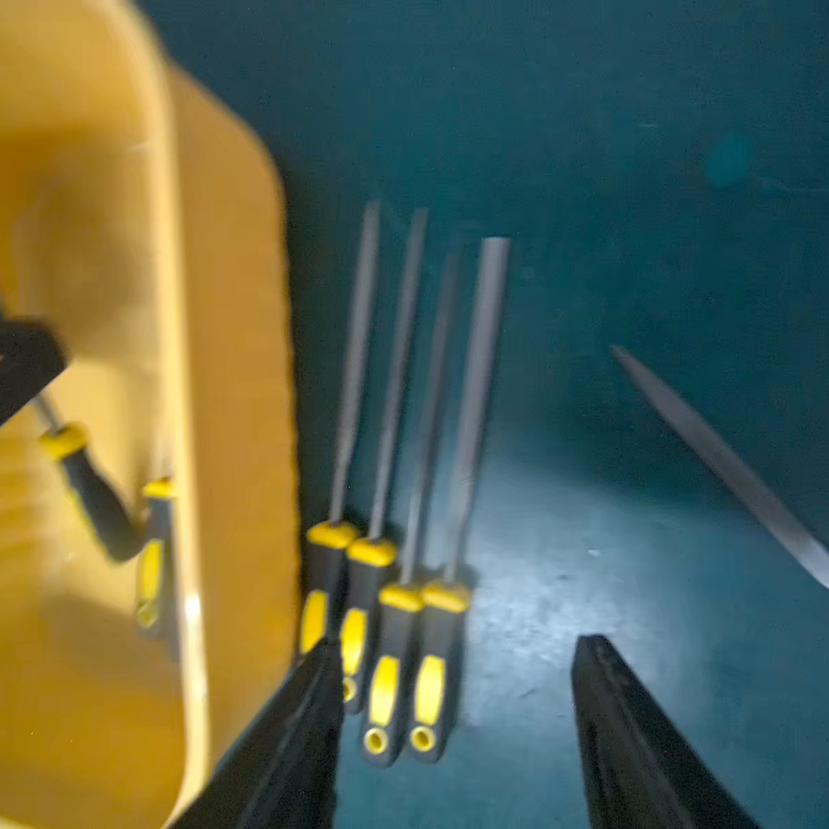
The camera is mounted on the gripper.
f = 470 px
how far do I still have to push forward to be even with the handles located at 389,689 -> 1.9 inches.
In the camera's picture, would you move the gripper up or down to point at the handles located at 389,689? -> Down.
Which way should I jog the tool to line it up with the handles located at 389,689, left or right? -> Left.
